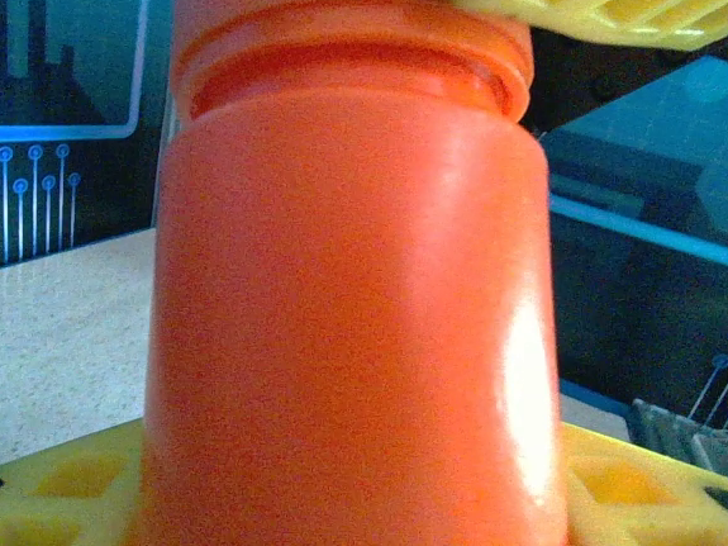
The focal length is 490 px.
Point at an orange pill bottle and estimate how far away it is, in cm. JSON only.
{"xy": [342, 328], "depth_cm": 4.7}
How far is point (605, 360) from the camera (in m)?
0.624
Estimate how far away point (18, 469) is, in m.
0.063
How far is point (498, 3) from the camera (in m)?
0.050
